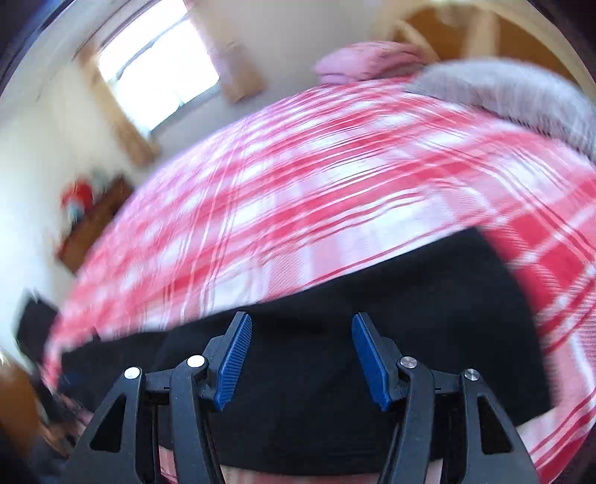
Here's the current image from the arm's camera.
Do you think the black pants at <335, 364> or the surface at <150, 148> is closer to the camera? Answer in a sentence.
Depth-wise, of the black pants at <335, 364> and the surface at <150, 148>, the nearer is the black pants at <335, 364>.
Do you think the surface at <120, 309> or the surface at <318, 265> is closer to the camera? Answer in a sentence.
Depth-wise, of the surface at <120, 309> and the surface at <318, 265>, the nearer is the surface at <318, 265>.
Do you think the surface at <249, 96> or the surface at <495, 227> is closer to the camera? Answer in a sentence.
Depth-wise, of the surface at <249, 96> and the surface at <495, 227>, the nearer is the surface at <495, 227>.
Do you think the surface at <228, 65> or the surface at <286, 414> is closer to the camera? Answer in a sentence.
Depth-wise, of the surface at <228, 65> and the surface at <286, 414>, the nearer is the surface at <286, 414>.
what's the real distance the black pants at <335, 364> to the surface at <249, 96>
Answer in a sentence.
As the crow flies, the black pants at <335, 364> to the surface at <249, 96> is 219.3 centimeters.
